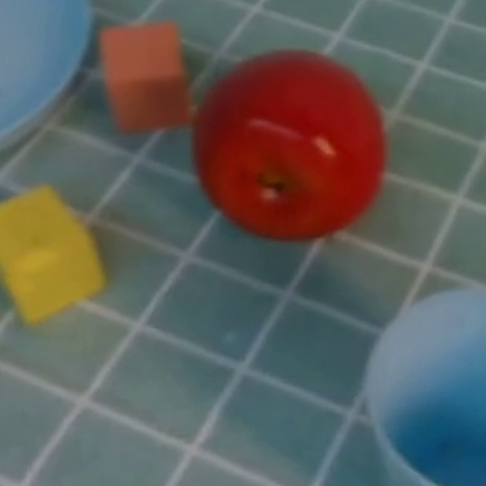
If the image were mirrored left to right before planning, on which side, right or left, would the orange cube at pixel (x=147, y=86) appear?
right

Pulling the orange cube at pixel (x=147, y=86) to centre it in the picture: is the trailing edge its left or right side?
left

